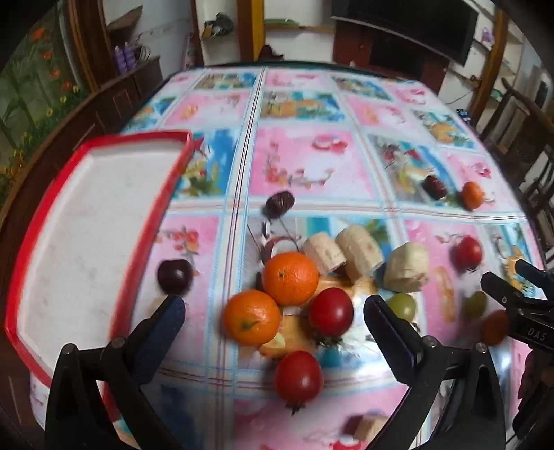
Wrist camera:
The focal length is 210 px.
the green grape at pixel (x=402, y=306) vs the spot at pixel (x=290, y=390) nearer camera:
The spot at pixel (x=290, y=390)
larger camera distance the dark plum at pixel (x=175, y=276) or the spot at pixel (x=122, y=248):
The spot at pixel (x=122, y=248)
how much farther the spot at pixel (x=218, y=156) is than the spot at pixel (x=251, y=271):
7 centimeters
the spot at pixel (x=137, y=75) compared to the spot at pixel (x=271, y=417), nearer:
The spot at pixel (x=271, y=417)
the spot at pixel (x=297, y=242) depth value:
17 centimeters
